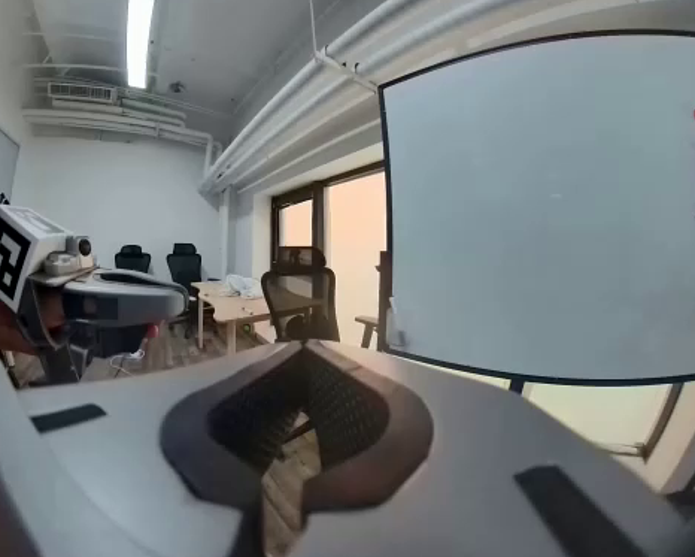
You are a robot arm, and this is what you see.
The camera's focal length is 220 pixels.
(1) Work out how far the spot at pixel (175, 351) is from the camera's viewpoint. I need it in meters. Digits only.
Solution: 2.00
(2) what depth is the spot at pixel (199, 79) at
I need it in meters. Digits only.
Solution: 1.67
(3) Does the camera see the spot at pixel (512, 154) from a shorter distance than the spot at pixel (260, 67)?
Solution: Yes
